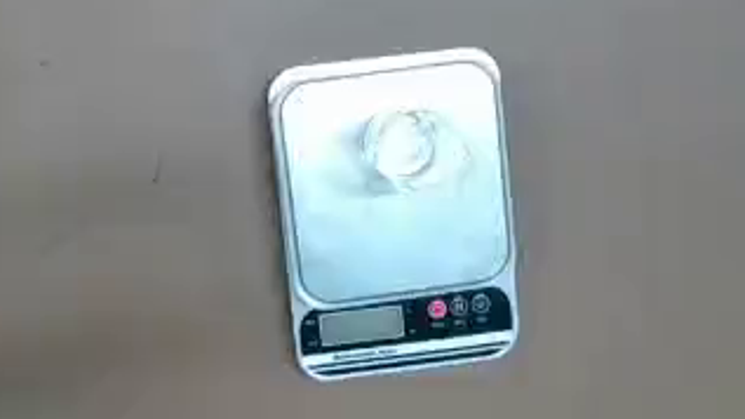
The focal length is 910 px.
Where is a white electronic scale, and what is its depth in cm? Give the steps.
Pixel: (325, 234)
Edge pixels: (379, 56), (415, 370)
Size in the image = √((415 − 379)² + (370 − 56)²) = 316 px
Real size ≈ 20.6 cm
Depth = focal length × real size ÷ size in the image = 910 × 20.6 ÷ 316 = 59.3 cm
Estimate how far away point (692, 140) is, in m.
0.608
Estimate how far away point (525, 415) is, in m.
0.625
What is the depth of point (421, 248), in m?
0.577
